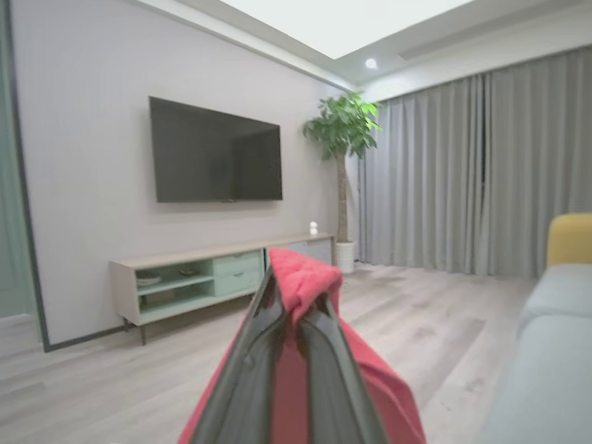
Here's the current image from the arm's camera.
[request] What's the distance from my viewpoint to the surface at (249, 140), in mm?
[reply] 2675 mm
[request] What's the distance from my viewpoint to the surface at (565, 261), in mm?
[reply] 2092 mm
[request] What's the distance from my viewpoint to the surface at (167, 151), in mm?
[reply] 2146 mm
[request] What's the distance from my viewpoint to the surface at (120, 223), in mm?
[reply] 1990 mm
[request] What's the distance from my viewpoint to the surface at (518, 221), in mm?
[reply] 2945 mm
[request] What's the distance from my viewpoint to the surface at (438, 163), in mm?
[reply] 3424 mm
